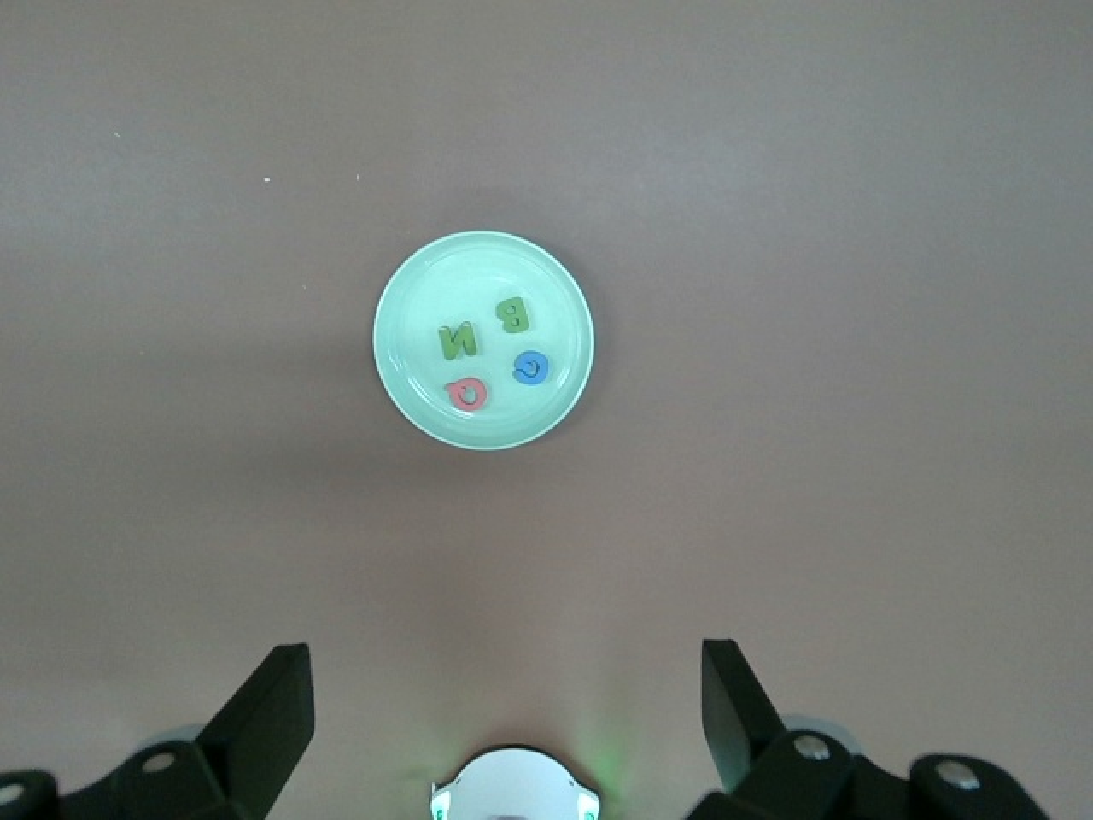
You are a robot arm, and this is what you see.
Find the true width of the pale green round plate at <484, 340>. Use inches. Tell me briefly.
Maybe 7.8 inches.

In this picture, how far from the camera is the pale green round plate at <484, 340>, in inches? Tell me briefly.
Depth: 24.2 inches.

